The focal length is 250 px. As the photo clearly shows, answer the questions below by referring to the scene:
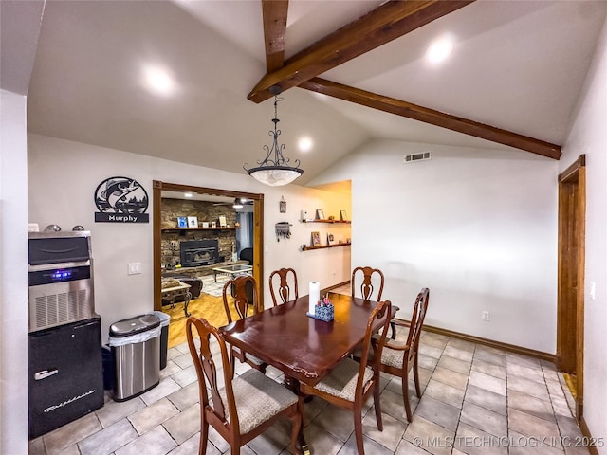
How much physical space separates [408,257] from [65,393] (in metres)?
4.08

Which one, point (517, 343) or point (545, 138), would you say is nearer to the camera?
point (545, 138)

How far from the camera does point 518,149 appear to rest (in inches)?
113

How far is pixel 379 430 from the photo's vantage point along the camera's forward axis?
73.5 inches

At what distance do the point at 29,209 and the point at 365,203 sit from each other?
4.11m

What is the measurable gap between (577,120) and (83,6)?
362 centimetres

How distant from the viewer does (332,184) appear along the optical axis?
193 inches

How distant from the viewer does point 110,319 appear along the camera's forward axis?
2689mm

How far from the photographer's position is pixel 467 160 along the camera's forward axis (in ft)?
11.1

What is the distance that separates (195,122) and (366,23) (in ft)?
6.44

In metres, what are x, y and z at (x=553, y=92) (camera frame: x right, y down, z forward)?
(1.85, -1.00, 1.85)

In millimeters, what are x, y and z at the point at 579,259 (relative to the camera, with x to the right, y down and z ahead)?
(2225, 257, 2020)

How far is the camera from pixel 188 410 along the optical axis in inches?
82.5

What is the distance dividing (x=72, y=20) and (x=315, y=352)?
8.46 feet

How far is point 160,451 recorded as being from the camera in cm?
171

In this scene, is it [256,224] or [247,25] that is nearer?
[247,25]

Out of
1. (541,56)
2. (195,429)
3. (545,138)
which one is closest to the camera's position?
(541,56)

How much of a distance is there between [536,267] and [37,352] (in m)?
4.82

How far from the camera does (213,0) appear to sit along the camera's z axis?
1521 mm

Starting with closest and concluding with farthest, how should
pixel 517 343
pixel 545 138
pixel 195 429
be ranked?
pixel 195 429, pixel 545 138, pixel 517 343

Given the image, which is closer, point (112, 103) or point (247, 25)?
point (247, 25)

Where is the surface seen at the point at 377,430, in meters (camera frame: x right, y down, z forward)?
(0.55, 1.52, 1.87)

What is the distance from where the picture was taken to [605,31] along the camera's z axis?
1.38m
